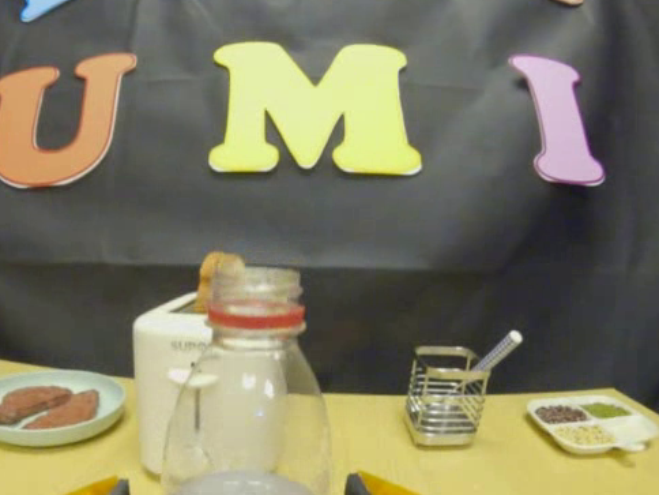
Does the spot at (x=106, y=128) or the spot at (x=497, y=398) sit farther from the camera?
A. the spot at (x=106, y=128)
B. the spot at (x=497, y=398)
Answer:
A. the spot at (x=106, y=128)
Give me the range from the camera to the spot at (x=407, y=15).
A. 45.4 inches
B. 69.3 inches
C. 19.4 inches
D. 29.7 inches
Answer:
D. 29.7 inches
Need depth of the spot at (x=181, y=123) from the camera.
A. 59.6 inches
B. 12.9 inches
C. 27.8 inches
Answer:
C. 27.8 inches
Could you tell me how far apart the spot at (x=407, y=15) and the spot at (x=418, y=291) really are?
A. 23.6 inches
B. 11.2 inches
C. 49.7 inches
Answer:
A. 23.6 inches
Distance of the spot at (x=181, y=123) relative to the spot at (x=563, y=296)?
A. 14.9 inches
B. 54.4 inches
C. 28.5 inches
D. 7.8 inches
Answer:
C. 28.5 inches
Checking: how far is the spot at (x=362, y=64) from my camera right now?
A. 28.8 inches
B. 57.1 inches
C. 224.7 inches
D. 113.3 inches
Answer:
A. 28.8 inches
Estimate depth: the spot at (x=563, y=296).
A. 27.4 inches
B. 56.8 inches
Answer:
A. 27.4 inches
